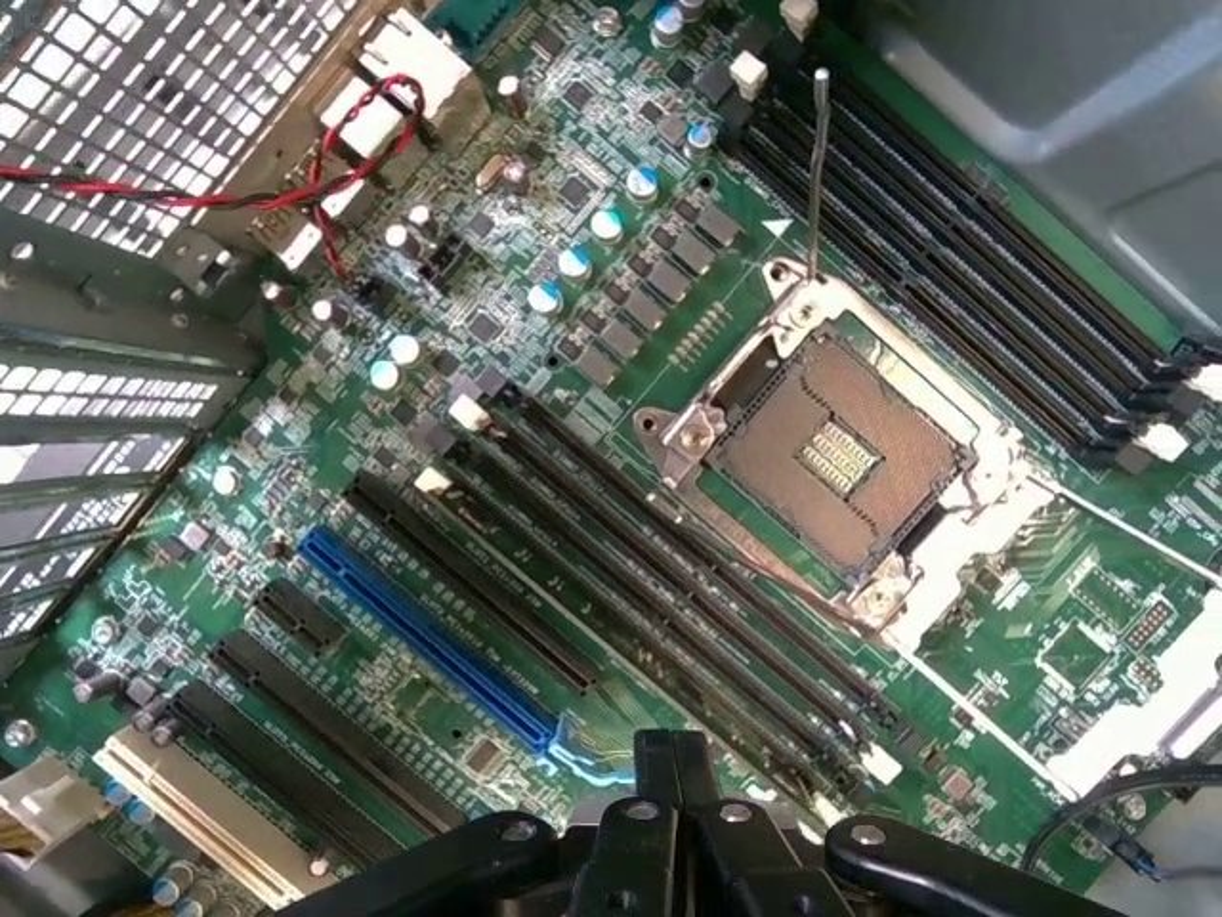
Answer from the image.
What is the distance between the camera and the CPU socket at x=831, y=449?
21.6 centimeters
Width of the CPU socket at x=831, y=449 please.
8.7 centimeters
